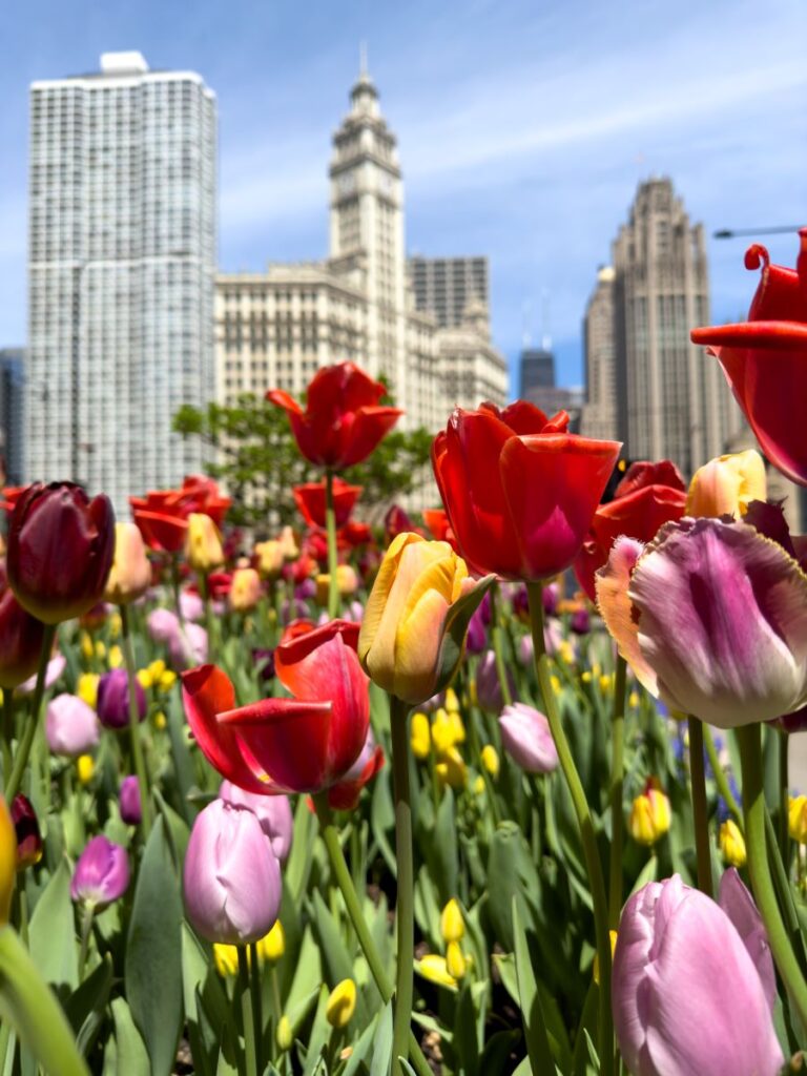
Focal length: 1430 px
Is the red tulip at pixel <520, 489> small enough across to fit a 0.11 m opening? Yep
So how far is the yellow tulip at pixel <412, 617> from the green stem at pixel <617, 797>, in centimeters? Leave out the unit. 11.3
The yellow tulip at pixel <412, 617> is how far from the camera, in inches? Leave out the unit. 22.6
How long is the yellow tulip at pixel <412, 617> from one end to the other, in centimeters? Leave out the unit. 6.3
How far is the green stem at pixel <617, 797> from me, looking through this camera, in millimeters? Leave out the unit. 587
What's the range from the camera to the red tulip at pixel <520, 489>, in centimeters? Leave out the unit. 57.7
